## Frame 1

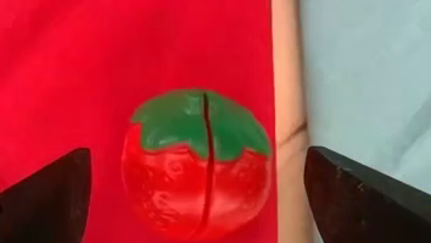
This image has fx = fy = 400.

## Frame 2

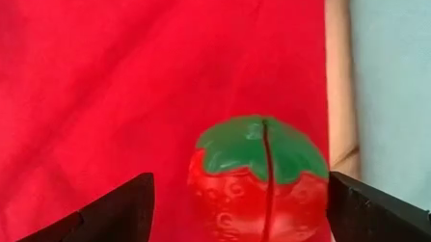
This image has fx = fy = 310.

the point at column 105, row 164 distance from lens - 12.2cm
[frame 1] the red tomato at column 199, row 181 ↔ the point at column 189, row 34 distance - 5.6cm
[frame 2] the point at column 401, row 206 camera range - 8.0cm
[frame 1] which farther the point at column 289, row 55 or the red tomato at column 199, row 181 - the point at column 289, row 55
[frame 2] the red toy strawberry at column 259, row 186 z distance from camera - 8.4cm
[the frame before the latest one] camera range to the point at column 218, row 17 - 13.7cm
